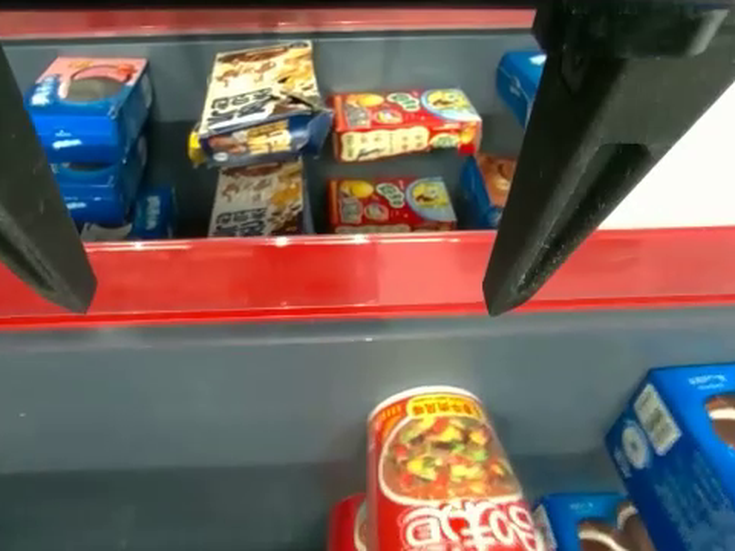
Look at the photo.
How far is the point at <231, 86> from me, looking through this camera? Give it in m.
0.449

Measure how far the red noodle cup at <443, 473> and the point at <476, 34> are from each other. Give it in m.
0.456

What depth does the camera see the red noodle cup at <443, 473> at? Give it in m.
0.219

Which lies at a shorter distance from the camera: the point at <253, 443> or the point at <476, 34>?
point at <253, 443>

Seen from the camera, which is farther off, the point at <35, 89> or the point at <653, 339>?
point at <35, 89>

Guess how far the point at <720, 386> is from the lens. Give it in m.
0.252

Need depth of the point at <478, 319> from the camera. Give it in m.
0.224

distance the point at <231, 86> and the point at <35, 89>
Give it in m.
0.177

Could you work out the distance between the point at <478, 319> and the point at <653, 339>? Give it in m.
0.084

